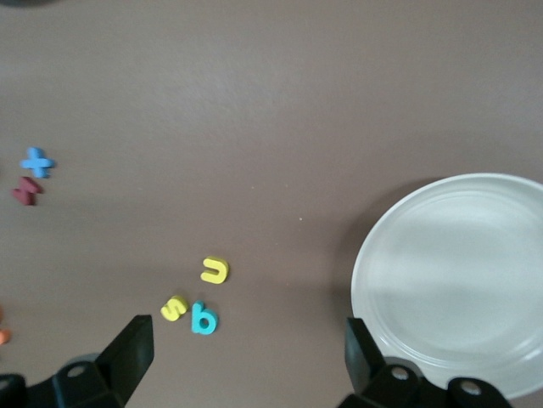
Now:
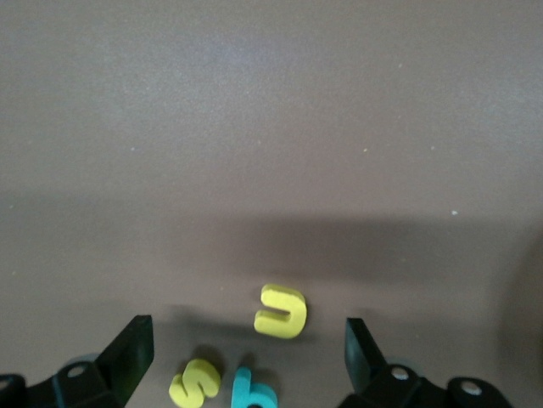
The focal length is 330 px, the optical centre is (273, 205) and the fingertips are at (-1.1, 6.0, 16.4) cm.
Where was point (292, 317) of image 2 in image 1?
[219, 273]
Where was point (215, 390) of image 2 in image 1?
[184, 310]
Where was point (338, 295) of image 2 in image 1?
[243, 261]
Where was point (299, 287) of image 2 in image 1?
[223, 257]
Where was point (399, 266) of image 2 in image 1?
[274, 247]
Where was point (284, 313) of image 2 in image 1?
[215, 270]
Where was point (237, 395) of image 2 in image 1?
[194, 313]
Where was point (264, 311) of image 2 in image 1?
[205, 270]
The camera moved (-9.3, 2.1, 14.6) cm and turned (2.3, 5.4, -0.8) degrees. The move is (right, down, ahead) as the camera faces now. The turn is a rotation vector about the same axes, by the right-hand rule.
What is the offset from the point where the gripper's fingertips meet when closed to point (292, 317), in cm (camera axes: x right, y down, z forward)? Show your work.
Same point in image 1: (219, 273)
Lens distortion: small
Corrected for the turn = (219, 273) rotated by (-2.3, -5.4, 0.8) degrees = (185, 287)
Disparity in x = 185 - 292 = -107 px
Pixels from centre = 185 - 273 = -88 px
Depth = (focal length · move right - pixels from centre · move ahead) / disparity = (330 · (-9.3) - (-88) · 14.6) / (-107) = (-3069 - (-1284.8)) / (-107) = -1784.2 / (-107) = 16.7 cm
Right of the camera = (x - centre x) · depth / focal length = (292 - 273) · 16.7 / 330 = 1.0 cm
Down from the camera = (y - centre y) · depth / focal length = (317 - 205) · 16.7 / 330 = 5.7 cm
From the fingertips = (right, down, depth) - fingertips = (1.0, 5.7, 16.7) - (-1.1, 6.0, 16.4) = (2.1, -0.3, 0.3) cm
Would closing now pinch that exact spot? maybe
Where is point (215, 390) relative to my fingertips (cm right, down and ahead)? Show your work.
Same point in image 1: (184, 310)
Lens distortion: small
Corrected for the turn = (184, 310) rotated by (-2.3, -5.4, 0.8) degrees = (146, 327)
Disparity in x = 146 - 215 = -69 px
Pixels from centre = 146 - 273 = -127 px
Depth = (focal length · move right - pixels from centre · move ahead) / disparity = (330 · (-9.3) - (-127) · 14.6) / (-69) = (-3069 - (-1854.2)) / (-69) = -1214.8 / (-69) = 17.6 cm
Right of the camera = (x - centre x) · depth / focal length = (215 - 273) · 17.6 / 330 = -3.1 cm
Down from the camera = (y - centre y) · depth / focal length = (390 - 205) · 17.6 / 330 = 9.9 cm
From the fingertips = (right, down, depth) - fingertips = (-3.1, 9.9, 17.6) - (-1.1, 6.0, 16.4) = (-2.0, 3.9, 1.2) cm
Would closing now pinch that exact spot? no
